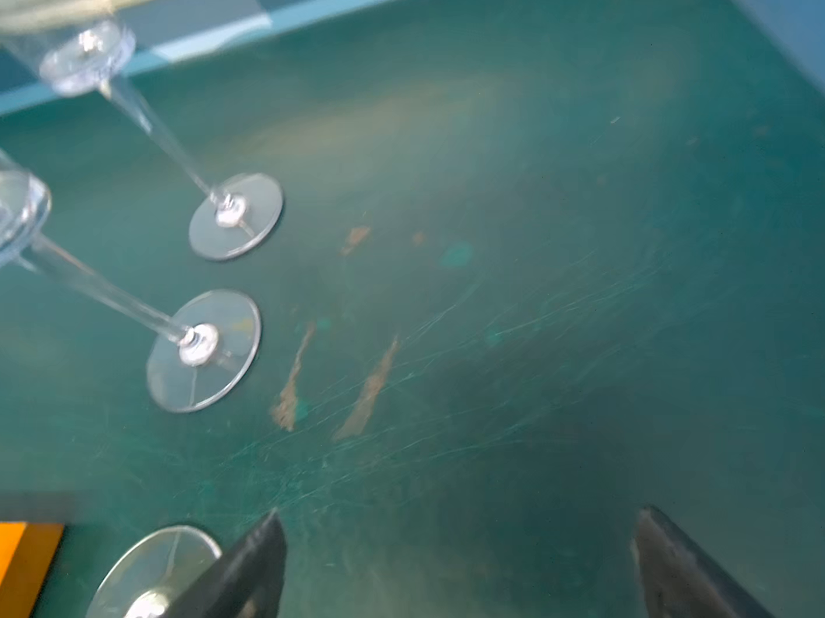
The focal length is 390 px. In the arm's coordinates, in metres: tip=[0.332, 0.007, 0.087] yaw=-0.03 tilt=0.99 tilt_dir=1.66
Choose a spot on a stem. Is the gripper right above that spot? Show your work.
Stem: pixel (45, 258)
Where the gripper would land: (480, 535)
Offset right in the image ~ -0.154 m
Offset up in the image ~ 0.086 m
Image right, in the arm's axes = (cos(yaw), sin(yaw)) = (cos(-0.03), sin(-0.03)) = (1.000, -0.030)
Image up, in the arm's axes = (-sin(yaw), cos(yaw)) = (0.030, 1.000)
Move = offset right * image right + offset up * image up = -0.154 * (1.000, -0.030) + 0.086 * (0.030, 1.000) = (-0.151, 0.091) m
New position = tip + move = (0.332, 0.007) + (-0.151, 0.091) = (0.181, 0.098) m
Distance to move = sqrt((-0.151)**2 + 0.091**2) = 0.176 m
Lined up (within 0.02 m)? 0.176 >= 0.02, so no
